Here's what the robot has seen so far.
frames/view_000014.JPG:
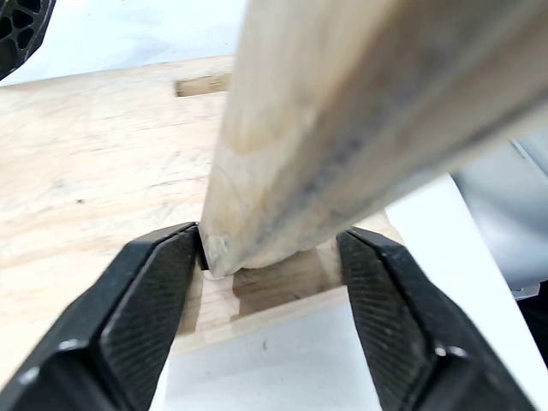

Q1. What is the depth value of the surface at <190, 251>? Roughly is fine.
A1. 9 centimeters.

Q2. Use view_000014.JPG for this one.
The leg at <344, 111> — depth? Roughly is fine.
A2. 7 centimeters.

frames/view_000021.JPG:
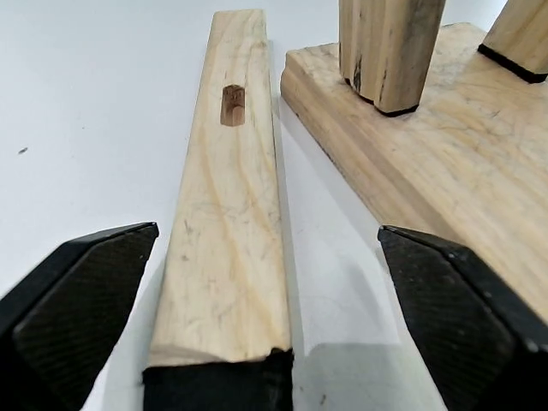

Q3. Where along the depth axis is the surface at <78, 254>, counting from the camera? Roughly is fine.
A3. 7 centimeters.

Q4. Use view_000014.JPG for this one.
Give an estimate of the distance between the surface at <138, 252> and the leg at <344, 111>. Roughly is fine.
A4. 7 centimeters.

